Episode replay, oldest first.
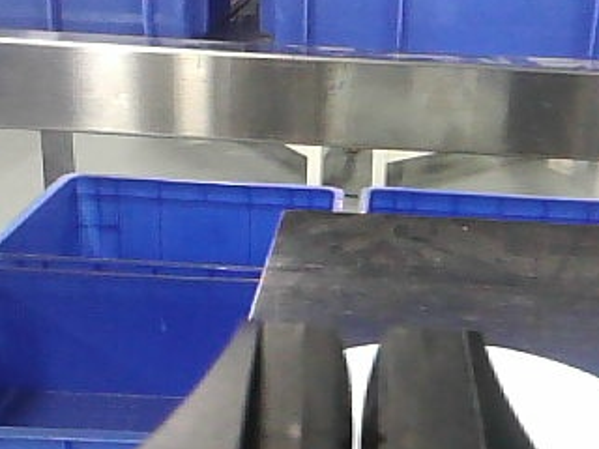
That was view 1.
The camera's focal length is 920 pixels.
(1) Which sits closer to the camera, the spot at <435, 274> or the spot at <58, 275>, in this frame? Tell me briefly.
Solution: the spot at <435, 274>
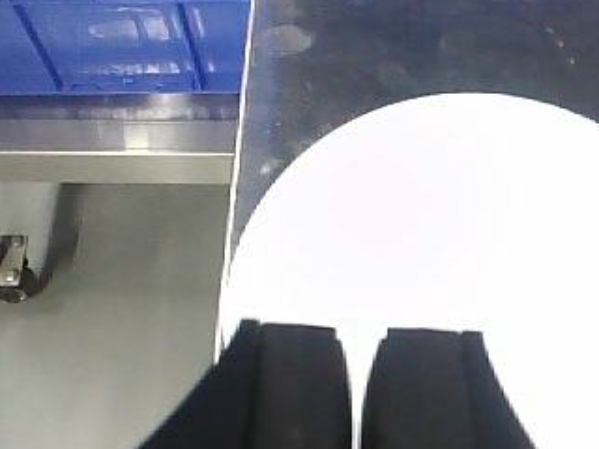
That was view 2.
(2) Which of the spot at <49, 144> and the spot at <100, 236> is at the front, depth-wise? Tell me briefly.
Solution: Going with the spot at <49, 144>.
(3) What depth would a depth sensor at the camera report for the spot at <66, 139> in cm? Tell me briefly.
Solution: Maybe 89.0 centimetres.
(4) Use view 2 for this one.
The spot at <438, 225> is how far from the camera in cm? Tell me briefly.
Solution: Maybe 35.3 centimetres.
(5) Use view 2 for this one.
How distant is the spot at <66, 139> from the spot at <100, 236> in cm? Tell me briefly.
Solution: Approximately 44.8 centimetres.
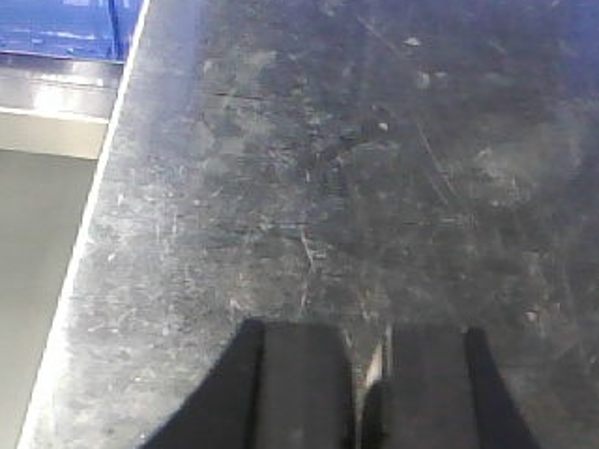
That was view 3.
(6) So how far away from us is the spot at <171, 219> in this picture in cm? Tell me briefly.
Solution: 27.5 centimetres, roughly.
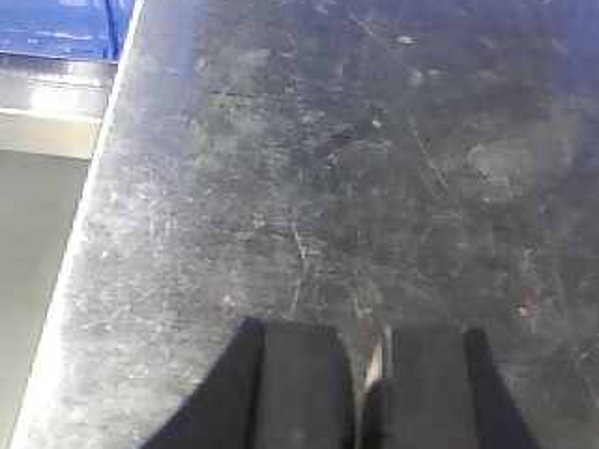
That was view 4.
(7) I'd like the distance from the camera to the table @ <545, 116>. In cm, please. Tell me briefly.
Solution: 30.7 centimetres or so.
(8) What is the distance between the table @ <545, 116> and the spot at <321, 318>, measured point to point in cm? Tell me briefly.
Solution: Straight line: 11.0 centimetres.
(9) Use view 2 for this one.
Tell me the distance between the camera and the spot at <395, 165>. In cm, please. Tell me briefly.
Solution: I'd estimate 35.6 centimetres.
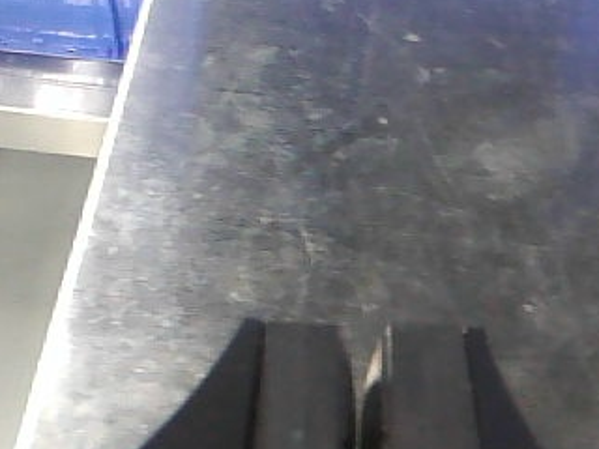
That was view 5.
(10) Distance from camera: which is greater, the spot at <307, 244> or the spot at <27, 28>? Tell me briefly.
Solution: The spot at <27, 28>, I'd say.
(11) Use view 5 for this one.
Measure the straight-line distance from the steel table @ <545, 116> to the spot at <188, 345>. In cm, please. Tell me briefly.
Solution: They're about 14.2 centimetres apart.
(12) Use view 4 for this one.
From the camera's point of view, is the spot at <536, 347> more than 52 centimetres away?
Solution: no
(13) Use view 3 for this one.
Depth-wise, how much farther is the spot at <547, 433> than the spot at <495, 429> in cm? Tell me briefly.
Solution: Something like 15.0 centimetres.
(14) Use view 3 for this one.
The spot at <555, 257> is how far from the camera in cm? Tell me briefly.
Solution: The depth is 27.5 centimetres.
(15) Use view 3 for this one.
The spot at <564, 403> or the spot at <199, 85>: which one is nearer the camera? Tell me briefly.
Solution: I'd say the spot at <564, 403>.
